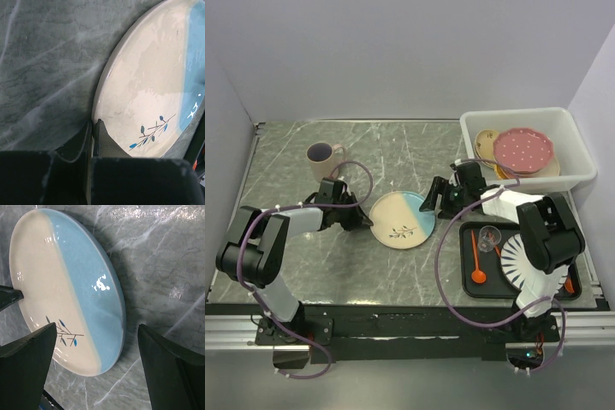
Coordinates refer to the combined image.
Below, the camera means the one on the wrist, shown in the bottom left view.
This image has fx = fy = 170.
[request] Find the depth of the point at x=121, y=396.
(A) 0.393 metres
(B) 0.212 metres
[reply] (B) 0.212 metres
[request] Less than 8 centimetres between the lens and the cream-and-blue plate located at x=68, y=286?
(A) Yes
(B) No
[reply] (B) No
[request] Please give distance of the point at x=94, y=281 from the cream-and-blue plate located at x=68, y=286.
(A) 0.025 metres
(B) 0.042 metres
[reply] (B) 0.042 metres
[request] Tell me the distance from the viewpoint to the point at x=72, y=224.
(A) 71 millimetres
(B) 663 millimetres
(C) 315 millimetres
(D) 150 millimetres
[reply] (D) 150 millimetres
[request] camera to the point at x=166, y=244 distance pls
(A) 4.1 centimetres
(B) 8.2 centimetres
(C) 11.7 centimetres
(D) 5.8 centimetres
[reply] (C) 11.7 centimetres
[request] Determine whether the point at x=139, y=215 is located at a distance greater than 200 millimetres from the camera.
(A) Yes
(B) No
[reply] (B) No
